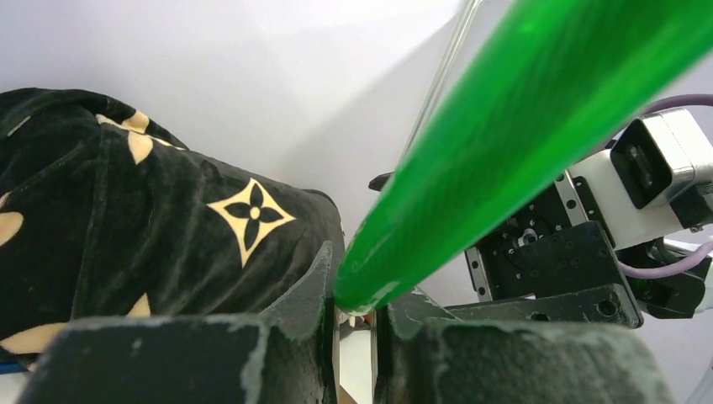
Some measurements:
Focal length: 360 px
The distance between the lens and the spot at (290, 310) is eight centimetres.
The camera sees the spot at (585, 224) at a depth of twenty-one centimetres.
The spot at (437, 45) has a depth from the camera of one hundred four centimetres.
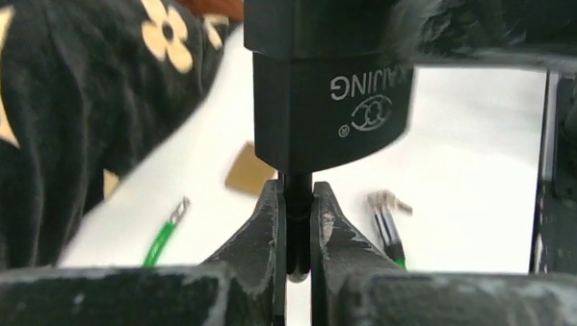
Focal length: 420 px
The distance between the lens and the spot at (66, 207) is forty-eight centimetres.
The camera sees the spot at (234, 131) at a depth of fifty-eight centimetres.
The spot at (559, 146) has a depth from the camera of forty-nine centimetres.
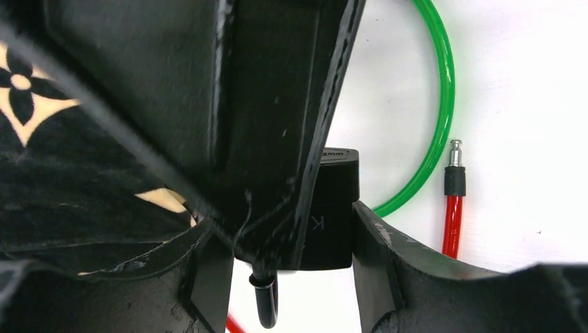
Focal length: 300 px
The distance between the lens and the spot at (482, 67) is twenty-five centimetres.
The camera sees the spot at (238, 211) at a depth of seven centimetres.
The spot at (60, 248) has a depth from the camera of forty centimetres.
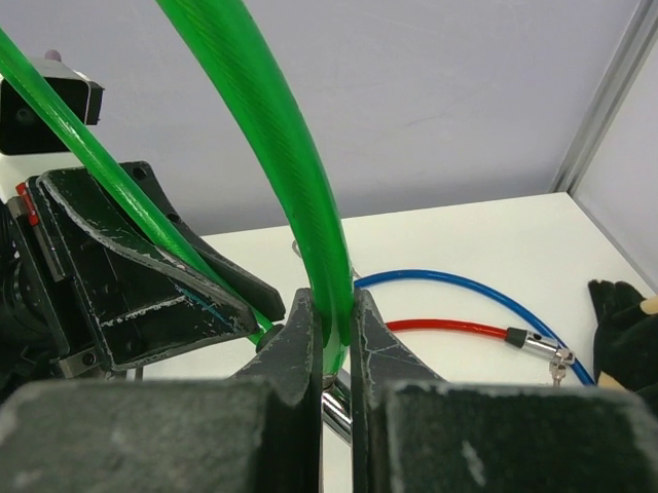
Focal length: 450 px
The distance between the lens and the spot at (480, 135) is sixty-nine centimetres.
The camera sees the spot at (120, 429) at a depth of three centimetres.
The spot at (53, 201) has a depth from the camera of twenty-one centimetres.
